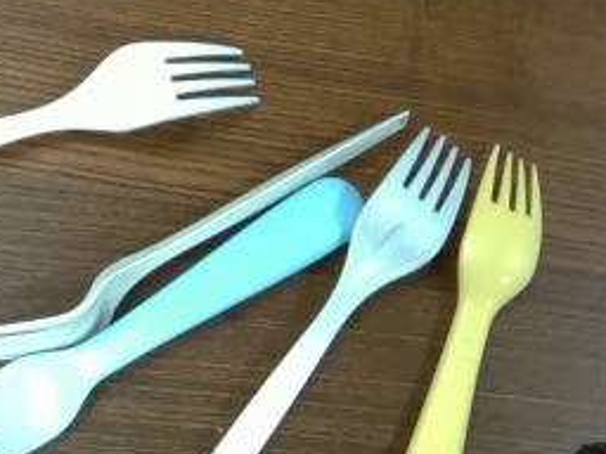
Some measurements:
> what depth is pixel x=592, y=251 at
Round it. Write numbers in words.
Twenty-seven centimetres
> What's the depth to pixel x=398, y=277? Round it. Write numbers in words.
Twenty-six centimetres
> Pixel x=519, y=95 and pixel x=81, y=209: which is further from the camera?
Pixel x=519, y=95
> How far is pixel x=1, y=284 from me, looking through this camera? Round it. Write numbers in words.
Twenty-three centimetres
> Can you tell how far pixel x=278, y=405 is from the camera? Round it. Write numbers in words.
Twenty-four centimetres
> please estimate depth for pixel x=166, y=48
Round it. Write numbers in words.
Twenty-four centimetres
